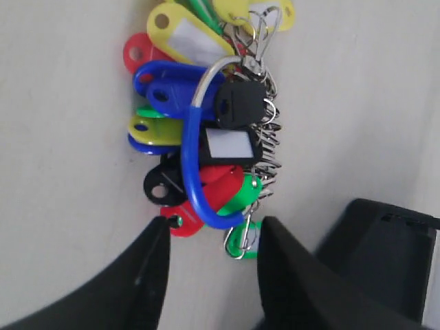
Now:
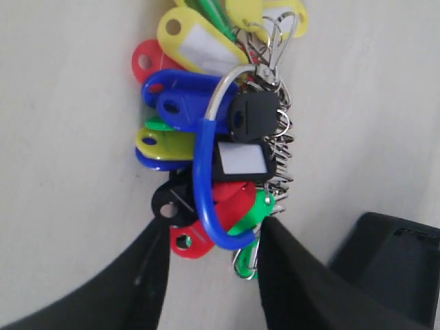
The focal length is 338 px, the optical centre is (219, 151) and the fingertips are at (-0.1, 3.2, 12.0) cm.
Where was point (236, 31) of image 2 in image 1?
[223, 25]
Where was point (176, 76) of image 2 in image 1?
[164, 67]
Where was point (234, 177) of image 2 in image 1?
[221, 160]
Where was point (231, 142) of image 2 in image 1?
[218, 128]
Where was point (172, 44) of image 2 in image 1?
[161, 37]
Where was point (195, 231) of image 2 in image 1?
[185, 210]
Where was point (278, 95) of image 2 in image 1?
[264, 85]
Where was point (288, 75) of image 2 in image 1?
[275, 67]
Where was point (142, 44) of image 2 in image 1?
[133, 37]
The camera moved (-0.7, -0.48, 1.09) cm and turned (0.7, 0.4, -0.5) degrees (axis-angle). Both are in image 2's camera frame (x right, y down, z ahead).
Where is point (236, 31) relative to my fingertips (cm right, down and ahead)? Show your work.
Match in image 1: (223, 25)
Lens distortion: small
Without the rotation = (223, 25) rotated by (-0.7, -0.4, 0.5) degrees = (222, 30)
Disparity in x = 222 - 236 = -14 px
Pixels from centre = 222 - 219 = 3 px
Depth = (focal length * move right - pixels from centre * move ahead) / disparity = (338 * (-0.7) - 3 * 1.09) / (-14) = (-236.6 - 3.27) / (-14) = -239.87 / (-14) = 17.1 cm
Right of the camera = (x - centre x) * depth / focal length = (236 - 219) * 17.1 / 338 = 0.9 cm
Down from the camera = (y - centre y) * depth / focal length = (31 - 151) * 17.1 / 338 = -6.1 cm
From the fingertips = (right, down, depth) - fingertips = (0.9, -6.1, 17.1) - (-0.1, 3.2, 12.0) = (1.0, -9.3, 5.1) cm
Would the fingertips close on that exact spot? no
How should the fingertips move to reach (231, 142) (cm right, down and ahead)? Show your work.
Match in image 1: (218, 128)
Lens distortion: small
Without the rotation = (218, 128) rotated by (-0.7, -0.4, 0.5) degrees = (216, 132)
Disparity in x = 216 - 231 = -15 px
Pixels from centre = 216 - 219 = -3 px
Depth = (focal length * move right - pixels from centre * move ahead) / disparity = (338 * (-0.7) - (-3) * 1.09) / (-15) = (-236.6 - (-3.27)) / (-15) = -233.33 / (-15) = 15.6 cm
Right of the camera = (x - centre x) * depth / focal length = (231 - 219) * 15.6 / 338 = 0.6 cm
Down from the camera = (y - centre y) * depth / focal length = (142 - 151) * 15.6 / 338 = -0.4 cm
From the fingertips = (right, down, depth) - fingertips = (0.6, -0.4, 15.6) - (-0.1, 3.2, 12.0) = (0.7, -3.6, 3.6) cm
Would the fingertips close on that exact spot? no
